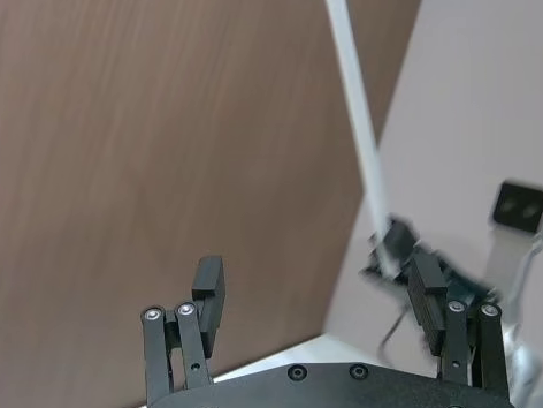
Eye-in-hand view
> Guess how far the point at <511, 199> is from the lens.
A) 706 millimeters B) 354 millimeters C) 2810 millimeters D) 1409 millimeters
B)
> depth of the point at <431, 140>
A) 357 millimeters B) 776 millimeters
B)
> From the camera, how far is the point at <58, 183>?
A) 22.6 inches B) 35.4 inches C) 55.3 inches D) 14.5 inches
D)
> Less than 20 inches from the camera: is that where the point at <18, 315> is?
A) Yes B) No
A)
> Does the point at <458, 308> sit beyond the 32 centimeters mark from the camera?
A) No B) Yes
A)
